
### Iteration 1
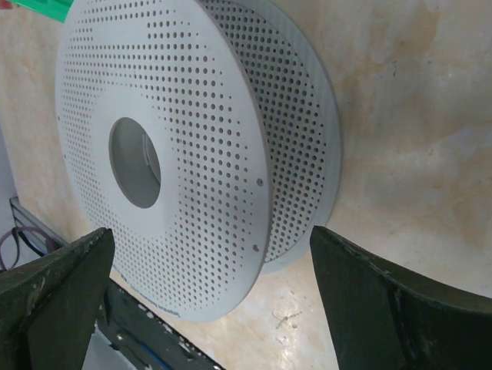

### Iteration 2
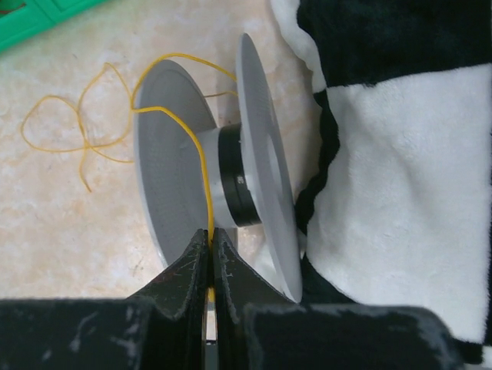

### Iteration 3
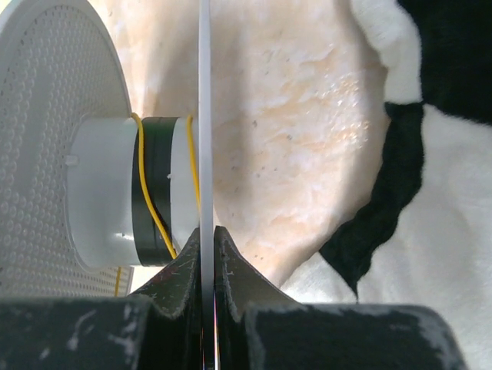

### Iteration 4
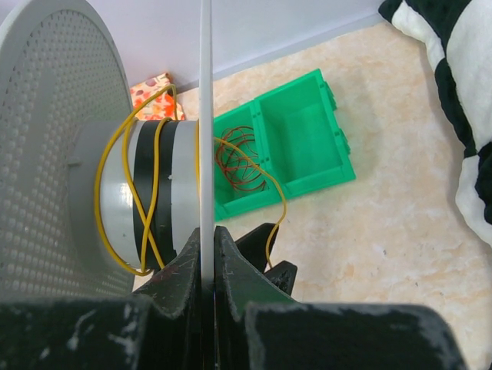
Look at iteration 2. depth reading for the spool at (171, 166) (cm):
21
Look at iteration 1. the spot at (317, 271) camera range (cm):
15
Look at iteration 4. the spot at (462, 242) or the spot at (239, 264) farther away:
spot at (462, 242)
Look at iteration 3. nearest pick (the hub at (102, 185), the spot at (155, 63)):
hub at (102, 185)
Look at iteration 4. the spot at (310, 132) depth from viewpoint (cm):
61
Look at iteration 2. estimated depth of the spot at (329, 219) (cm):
26
